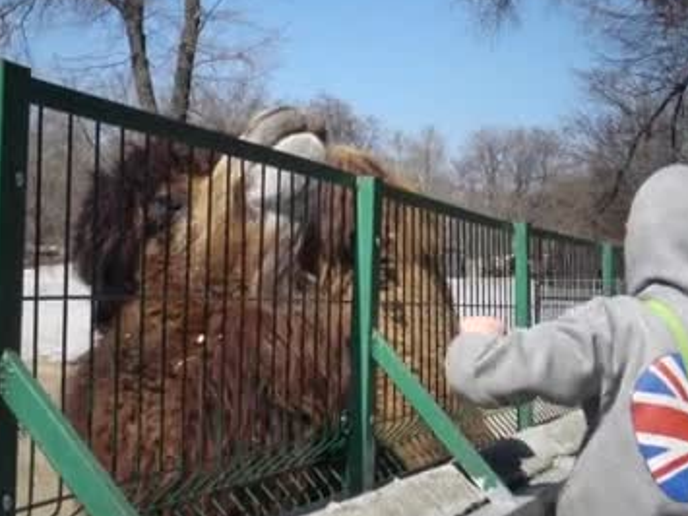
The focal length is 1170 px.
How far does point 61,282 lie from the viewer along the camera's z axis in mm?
2688

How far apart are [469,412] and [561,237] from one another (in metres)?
2.21

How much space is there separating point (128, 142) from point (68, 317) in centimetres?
53

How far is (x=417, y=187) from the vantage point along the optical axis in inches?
257

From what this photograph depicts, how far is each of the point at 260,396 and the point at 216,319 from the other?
0.35 metres

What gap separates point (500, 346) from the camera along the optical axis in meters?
3.01

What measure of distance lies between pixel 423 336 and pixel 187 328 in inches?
73.7

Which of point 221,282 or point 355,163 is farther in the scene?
point 355,163

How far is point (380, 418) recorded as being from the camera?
439 centimetres

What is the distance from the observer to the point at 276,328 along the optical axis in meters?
3.66

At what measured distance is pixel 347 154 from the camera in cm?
529

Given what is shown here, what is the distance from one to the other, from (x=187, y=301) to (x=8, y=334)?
980mm

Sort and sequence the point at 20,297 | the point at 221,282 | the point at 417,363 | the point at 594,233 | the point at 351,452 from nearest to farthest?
the point at 20,297 → the point at 221,282 → the point at 351,452 → the point at 417,363 → the point at 594,233

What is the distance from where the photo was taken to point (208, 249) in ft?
10.9

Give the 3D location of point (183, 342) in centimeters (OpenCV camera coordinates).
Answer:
(-45, 23, 323)

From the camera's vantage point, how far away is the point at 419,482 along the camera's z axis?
411 cm

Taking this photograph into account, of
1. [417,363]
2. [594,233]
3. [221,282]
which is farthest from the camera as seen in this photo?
[594,233]

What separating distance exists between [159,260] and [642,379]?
134 centimetres

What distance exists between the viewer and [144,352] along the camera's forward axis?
10.2ft

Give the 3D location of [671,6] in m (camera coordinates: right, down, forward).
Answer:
(8.10, -6.21, 29.58)

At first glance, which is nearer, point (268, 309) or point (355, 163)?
point (268, 309)

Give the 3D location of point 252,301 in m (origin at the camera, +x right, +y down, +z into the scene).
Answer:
(-0.28, 0.13, 3.55)

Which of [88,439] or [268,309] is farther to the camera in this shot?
[268,309]
